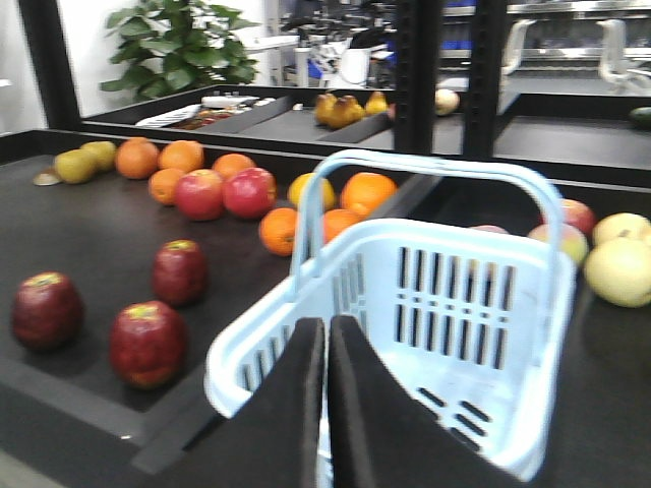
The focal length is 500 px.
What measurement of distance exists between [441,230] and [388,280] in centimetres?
7.7

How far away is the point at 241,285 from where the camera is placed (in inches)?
27.89

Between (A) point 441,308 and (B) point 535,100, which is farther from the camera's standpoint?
(B) point 535,100

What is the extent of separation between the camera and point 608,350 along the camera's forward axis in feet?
1.798

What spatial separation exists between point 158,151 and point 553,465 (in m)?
1.055

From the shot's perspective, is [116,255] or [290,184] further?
[290,184]

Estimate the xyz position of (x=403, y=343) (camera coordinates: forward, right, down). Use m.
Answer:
(0.535, 0.086, 0.122)

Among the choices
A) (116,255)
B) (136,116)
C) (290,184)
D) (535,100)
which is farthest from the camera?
(136,116)

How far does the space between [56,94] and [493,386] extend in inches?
55.75

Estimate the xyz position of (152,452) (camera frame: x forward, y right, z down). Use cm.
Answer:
(35.9, -12.0, 15.9)

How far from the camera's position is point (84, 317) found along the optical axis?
0.647 metres

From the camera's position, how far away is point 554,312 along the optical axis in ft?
1.136

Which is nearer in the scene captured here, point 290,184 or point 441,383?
point 441,383

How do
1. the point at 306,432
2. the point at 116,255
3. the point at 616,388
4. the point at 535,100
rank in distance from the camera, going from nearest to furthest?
the point at 306,432
the point at 616,388
the point at 116,255
the point at 535,100

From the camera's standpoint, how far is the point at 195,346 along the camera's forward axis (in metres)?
0.581

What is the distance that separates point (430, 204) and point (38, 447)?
0.629m

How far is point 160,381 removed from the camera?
19.87 inches

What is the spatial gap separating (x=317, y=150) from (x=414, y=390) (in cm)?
74.7

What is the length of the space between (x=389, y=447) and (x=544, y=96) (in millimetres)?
1676

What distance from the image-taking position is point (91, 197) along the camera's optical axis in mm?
1093

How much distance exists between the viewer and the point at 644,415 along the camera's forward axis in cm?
46.0

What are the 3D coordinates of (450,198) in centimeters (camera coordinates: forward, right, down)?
(89.5, 22.6, -5.3)

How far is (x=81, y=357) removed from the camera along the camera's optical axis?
1.874 ft
